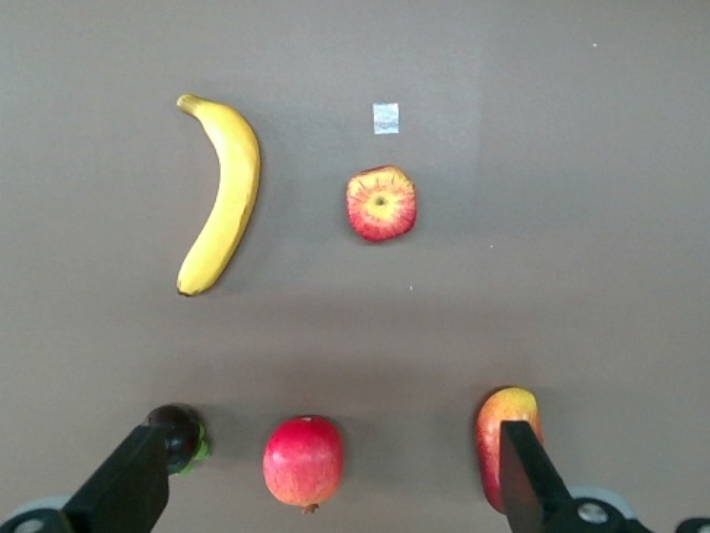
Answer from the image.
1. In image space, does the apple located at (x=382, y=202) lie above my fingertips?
yes
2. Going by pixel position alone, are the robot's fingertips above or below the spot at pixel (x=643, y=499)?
above
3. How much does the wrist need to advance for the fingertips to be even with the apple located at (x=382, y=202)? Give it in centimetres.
33.9 centimetres
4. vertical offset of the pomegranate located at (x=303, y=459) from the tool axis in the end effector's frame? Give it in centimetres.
17.9 centimetres down
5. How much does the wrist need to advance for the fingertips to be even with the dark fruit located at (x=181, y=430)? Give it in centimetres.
35.2 centimetres
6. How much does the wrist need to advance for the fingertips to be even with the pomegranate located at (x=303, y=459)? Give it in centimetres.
32.6 centimetres
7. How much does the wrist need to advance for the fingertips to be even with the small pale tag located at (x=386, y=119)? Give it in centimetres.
40.1 centimetres
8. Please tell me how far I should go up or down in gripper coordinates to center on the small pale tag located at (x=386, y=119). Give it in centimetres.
12.8 centimetres up
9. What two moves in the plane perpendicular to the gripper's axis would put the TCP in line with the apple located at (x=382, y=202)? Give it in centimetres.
1.8 centimetres to the right and 5.0 centimetres up
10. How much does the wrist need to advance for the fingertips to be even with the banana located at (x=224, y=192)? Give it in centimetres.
36.7 centimetres
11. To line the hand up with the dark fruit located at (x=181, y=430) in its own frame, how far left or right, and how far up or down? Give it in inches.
6.7 inches to the left and 6.5 inches down
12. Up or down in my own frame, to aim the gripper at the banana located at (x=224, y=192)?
up
